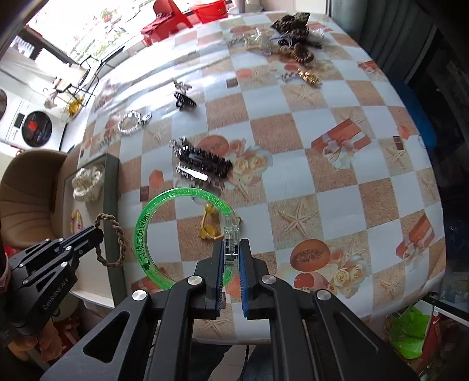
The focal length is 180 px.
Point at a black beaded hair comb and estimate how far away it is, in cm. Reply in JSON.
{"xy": [196, 158], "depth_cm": 25.6}
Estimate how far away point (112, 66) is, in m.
1.349
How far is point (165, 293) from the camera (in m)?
0.072
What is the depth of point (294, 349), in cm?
3.8
